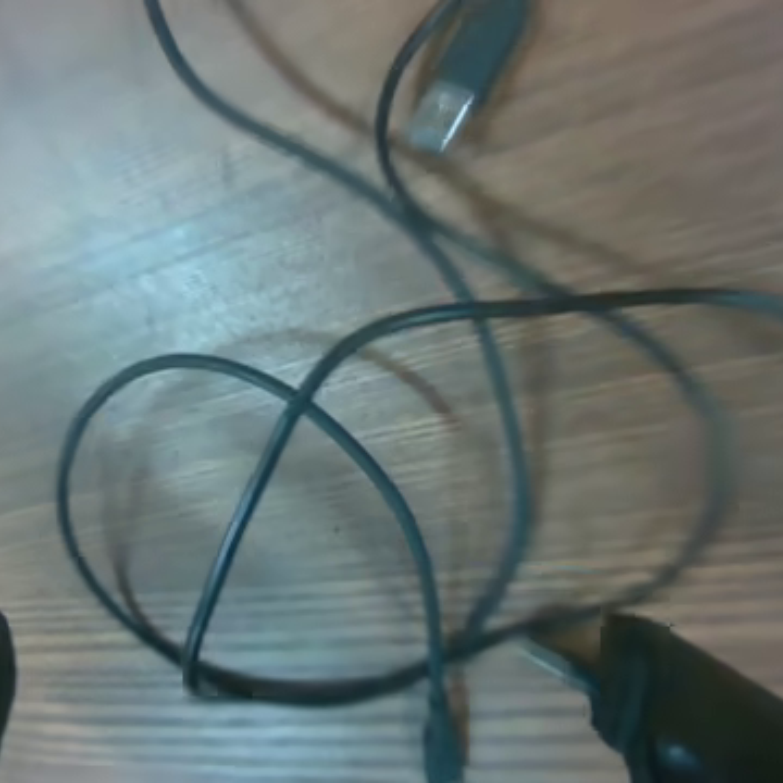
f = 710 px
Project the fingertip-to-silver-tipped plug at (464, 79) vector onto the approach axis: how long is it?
Approx. 13.0cm
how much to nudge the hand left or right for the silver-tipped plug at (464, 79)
Right: 3.8cm
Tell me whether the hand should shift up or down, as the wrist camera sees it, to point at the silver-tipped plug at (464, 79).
Up
